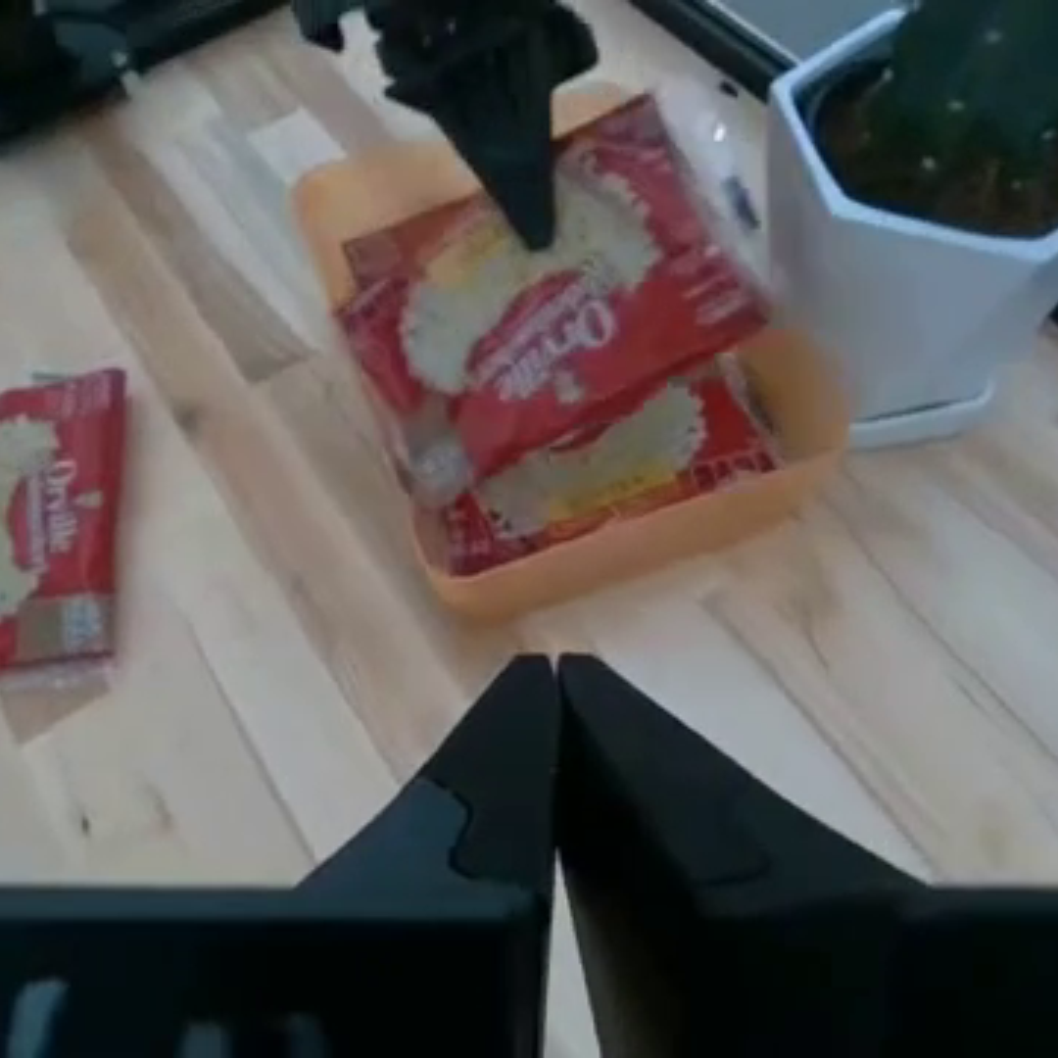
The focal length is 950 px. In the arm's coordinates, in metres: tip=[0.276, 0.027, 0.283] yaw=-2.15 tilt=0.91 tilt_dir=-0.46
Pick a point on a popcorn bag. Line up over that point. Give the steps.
Popcorn bag: at (7, 606)
Where the gripper would land: (603, 978)
Error right in the picture: about -0.269 m
Error up in the picture: about 0.160 m
Picture right, in the arm's axes = (cos(yaw), sin(yaw)) = (cos(-2.15), sin(-2.15)) = (-0.547, -0.837)
Picture up, in the arm's axes = (-sin(yaw), cos(yaw)) = (0.837, -0.547)
Move = error right * picture right + error up * picture up = -0.269 * (-0.547, -0.837) + 0.160 * (0.837, -0.547) = (0.281, 0.138) m
Goal = tip + move = (0.276, 0.027) + (0.281, 0.138) = (0.557, 0.165) m
Distance to move = sqrt(0.281^2 + 0.138^2) = 0.313 m
Already lined up (within 0.02 m)? 0.313 >= 0.02, so no
